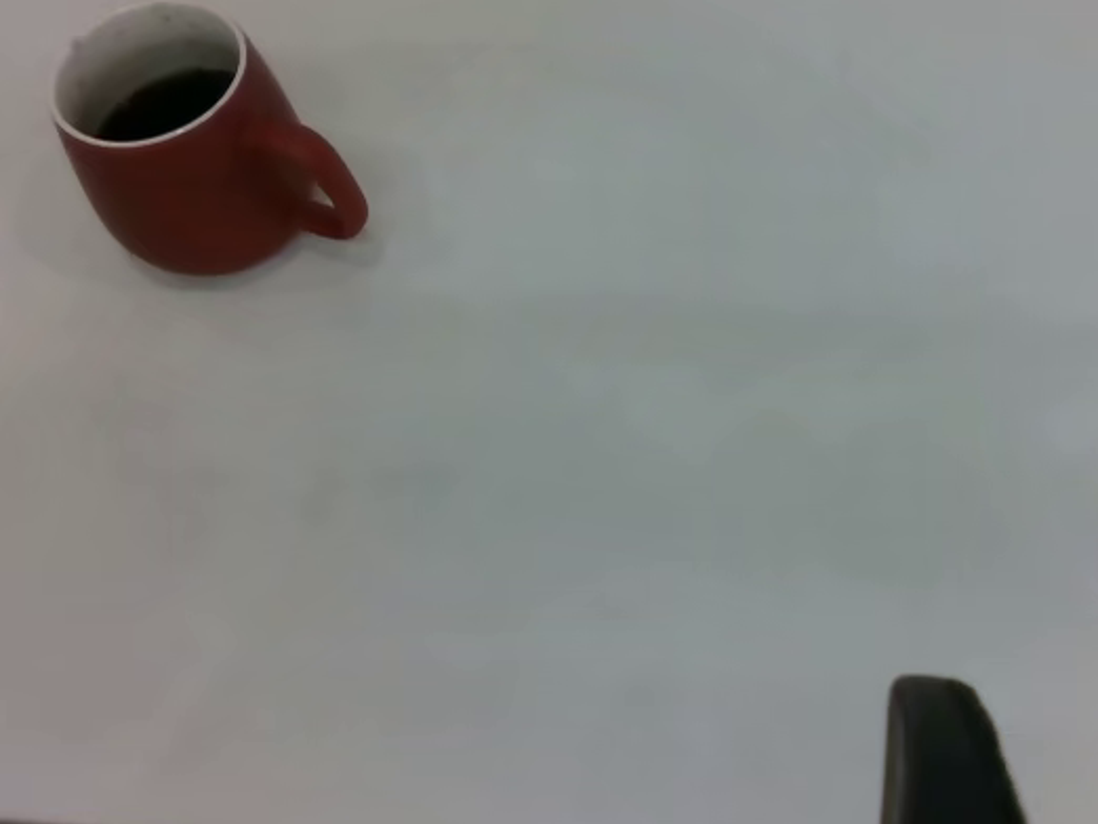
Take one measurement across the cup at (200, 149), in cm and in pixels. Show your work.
Physical size ≈ 9.8 cm
Edges: (104, 224), (280, 88)
Size in pixels = √((280 - 104)² + (224 - 88)²) = 222 px
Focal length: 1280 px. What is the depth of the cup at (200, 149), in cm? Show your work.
Distance = focal length · physical size / size in pixels = 1280 · 9.8 / 222 = 56.5 cm
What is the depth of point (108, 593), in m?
0.509
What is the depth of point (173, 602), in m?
0.507
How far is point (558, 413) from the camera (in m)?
0.543
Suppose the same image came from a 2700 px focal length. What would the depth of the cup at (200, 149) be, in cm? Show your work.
Distance = focal length · physical size / size in pixels = 2700 · 9.8 / 222 = 119.2 cm
